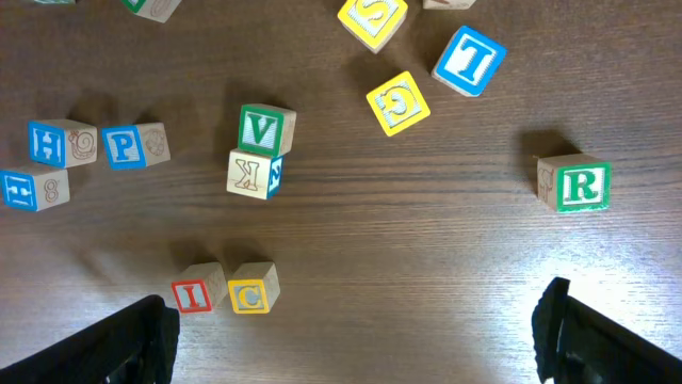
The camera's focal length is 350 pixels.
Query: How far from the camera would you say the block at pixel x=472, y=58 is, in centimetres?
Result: 20.3 cm
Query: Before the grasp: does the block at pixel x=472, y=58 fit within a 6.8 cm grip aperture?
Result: Yes
